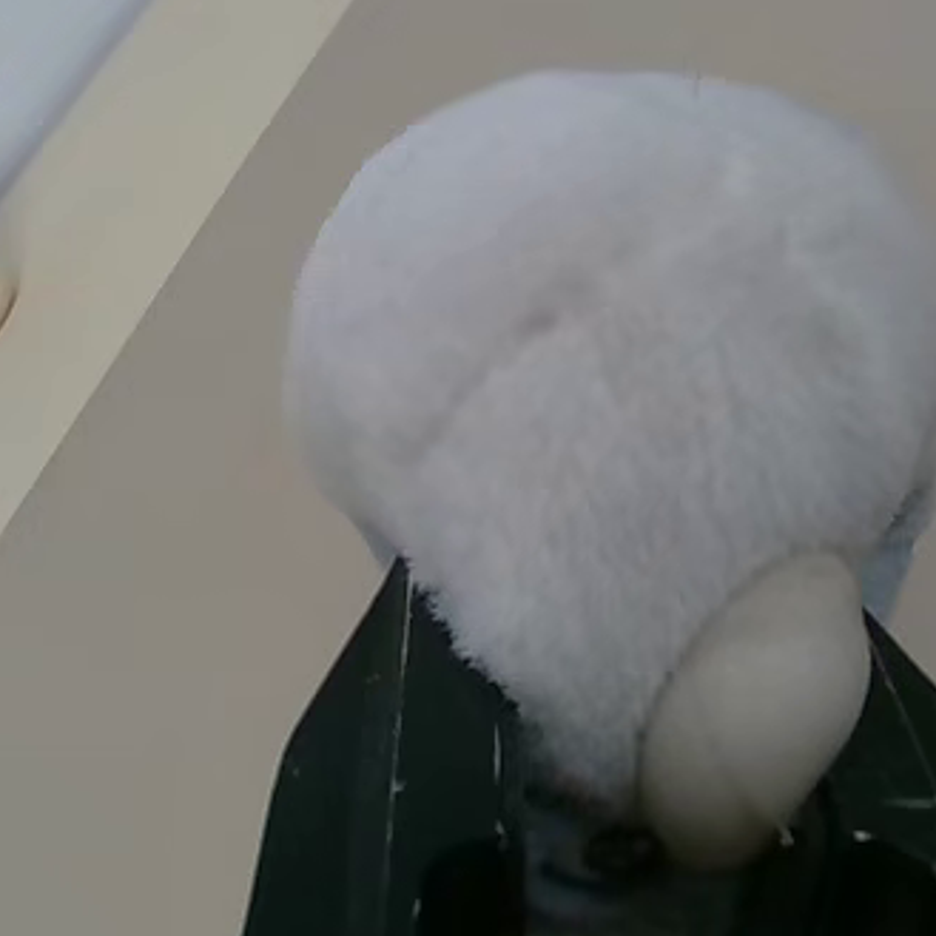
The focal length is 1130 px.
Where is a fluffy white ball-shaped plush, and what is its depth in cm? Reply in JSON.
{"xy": [627, 402], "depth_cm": 6.6}
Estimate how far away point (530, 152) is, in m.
0.074
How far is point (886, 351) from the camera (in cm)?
6.8
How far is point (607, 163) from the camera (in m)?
0.073
